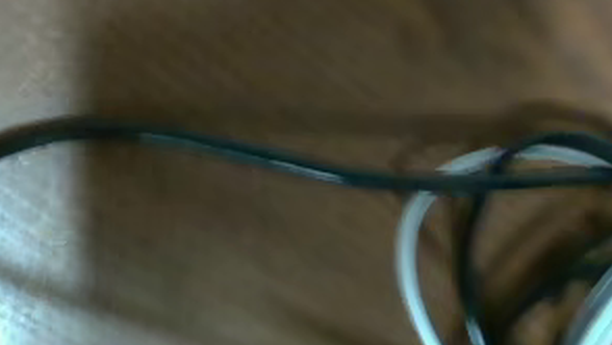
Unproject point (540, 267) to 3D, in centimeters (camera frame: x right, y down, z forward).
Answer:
(6.2, 2.5, 18.3)

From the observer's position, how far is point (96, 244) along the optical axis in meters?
0.151

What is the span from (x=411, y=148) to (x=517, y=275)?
0.046 metres

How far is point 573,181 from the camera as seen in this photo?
18.1cm

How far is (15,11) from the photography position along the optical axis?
0.459 feet

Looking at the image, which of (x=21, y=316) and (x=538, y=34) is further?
(x=538, y=34)

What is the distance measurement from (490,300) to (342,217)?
4.8 centimetres

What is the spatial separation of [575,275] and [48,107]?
14.1cm

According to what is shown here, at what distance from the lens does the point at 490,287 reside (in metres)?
0.179

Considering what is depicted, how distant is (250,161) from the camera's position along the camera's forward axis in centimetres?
15.8

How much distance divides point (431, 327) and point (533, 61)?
0.072 metres

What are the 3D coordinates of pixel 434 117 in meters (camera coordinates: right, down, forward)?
(0.031, -0.013, 0.168)

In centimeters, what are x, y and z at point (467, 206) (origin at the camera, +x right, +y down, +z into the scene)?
(4.0, 0.9, 17.4)

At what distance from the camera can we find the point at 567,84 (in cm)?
17.7

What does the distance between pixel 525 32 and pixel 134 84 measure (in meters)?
0.096

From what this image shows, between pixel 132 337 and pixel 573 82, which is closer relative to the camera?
pixel 132 337

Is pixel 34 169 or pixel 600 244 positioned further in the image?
pixel 600 244

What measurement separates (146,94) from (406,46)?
62 mm

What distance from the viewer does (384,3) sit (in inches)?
6.35

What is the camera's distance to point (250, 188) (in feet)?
0.521

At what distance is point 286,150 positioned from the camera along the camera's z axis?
16.0 cm
